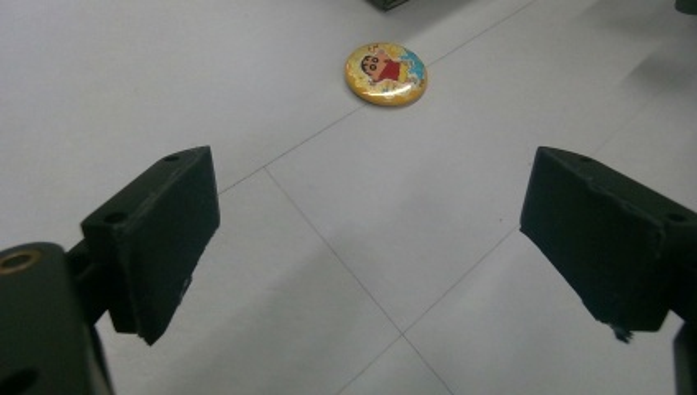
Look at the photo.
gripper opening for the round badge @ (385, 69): 0.042 metres
